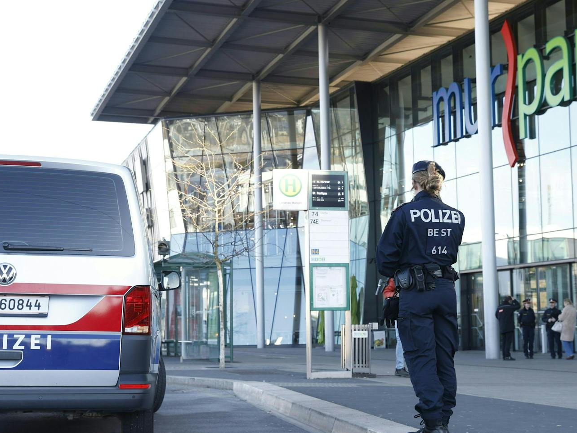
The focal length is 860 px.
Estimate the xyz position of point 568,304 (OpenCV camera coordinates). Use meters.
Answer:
(7.22, 2.27, 22.17)

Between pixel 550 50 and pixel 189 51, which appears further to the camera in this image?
pixel 189 51

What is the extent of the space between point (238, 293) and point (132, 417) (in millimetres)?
33735

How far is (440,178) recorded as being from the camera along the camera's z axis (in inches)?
249

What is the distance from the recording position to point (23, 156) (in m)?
6.45

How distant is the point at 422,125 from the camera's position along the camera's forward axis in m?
32.6

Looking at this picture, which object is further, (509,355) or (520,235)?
(520,235)

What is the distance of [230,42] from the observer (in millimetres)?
32782

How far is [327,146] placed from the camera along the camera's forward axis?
31.4 metres

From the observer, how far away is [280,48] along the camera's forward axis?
33.7 meters

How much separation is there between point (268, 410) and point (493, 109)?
19.7 meters

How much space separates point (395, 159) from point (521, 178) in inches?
321

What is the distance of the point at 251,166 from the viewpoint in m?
40.2

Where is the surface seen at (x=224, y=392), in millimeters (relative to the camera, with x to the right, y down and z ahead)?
(-1006, 2774, 13644)

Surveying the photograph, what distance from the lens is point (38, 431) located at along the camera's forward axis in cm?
823

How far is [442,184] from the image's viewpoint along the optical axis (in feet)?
20.9

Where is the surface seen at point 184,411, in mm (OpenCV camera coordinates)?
(-1239, 2311, 10295)

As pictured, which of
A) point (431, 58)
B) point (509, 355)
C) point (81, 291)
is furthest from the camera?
point (431, 58)

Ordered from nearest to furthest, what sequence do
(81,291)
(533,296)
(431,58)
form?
1. (81,291)
2. (533,296)
3. (431,58)

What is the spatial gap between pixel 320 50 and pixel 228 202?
7.62m

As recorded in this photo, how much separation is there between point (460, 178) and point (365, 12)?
262 inches

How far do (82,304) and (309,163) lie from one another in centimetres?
3434

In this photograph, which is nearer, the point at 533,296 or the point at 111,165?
the point at 111,165
